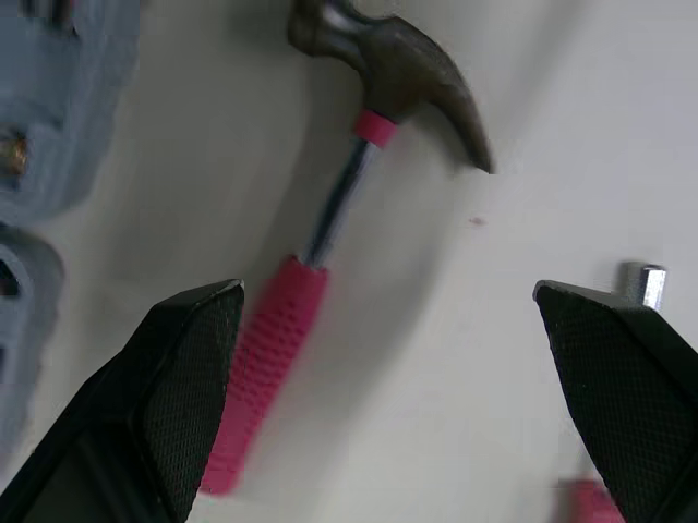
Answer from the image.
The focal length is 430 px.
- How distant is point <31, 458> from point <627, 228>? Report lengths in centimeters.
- It comes to 15.4 centimeters.
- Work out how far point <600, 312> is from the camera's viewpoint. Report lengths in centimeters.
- It's roughly 7.8 centimeters from the lens.
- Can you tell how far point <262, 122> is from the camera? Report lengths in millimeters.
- It's roughly 129 millimeters from the lens.
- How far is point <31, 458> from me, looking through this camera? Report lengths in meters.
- Close to 0.054 meters.
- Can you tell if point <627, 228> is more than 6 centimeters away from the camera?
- yep
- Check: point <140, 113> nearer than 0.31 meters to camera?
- yep
